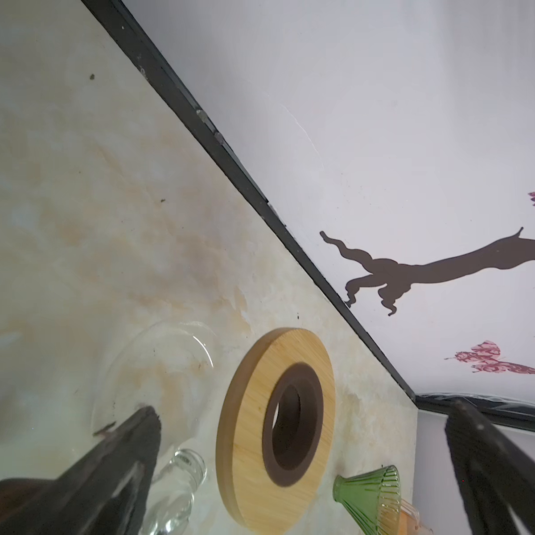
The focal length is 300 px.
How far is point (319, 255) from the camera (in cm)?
45.4
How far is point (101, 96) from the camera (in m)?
0.214
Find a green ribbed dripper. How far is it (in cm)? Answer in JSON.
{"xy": [367, 493], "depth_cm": 39.5}
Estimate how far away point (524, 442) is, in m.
0.758
